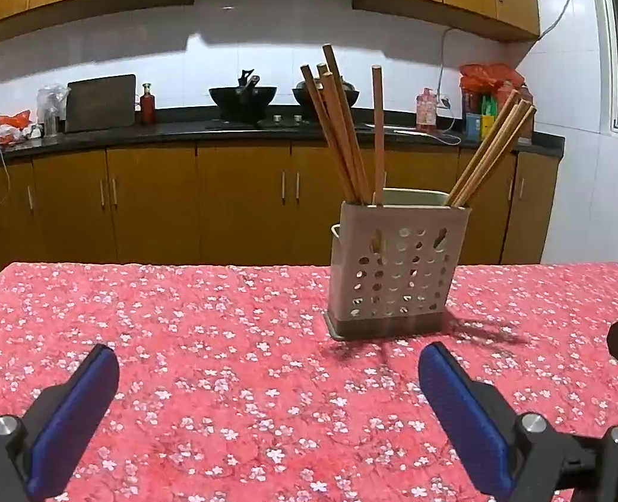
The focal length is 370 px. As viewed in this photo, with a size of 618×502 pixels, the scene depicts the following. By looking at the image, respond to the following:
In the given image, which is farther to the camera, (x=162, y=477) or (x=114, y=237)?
(x=114, y=237)

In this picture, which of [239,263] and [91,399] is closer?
[91,399]

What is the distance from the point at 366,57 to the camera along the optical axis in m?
1.886

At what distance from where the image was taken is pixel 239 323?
0.388m

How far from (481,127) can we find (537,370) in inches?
78.79

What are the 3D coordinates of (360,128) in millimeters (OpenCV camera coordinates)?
(244, -557, 1593)

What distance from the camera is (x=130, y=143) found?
1305 millimetres

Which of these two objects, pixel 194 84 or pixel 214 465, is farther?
pixel 194 84

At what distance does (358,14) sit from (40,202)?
195.7 cm

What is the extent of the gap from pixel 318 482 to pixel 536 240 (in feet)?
7.074

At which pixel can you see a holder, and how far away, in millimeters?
[396,270], 353 millimeters

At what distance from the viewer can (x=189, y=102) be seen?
1.797 metres

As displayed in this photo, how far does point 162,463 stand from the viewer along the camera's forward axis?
0.209 meters

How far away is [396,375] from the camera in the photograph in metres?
0.321

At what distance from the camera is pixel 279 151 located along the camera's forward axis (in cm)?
144.3

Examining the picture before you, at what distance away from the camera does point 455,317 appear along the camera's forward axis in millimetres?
423

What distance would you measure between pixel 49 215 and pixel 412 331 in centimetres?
159.4

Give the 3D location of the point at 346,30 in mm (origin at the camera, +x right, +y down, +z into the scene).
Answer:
(247, -1255, 1810)
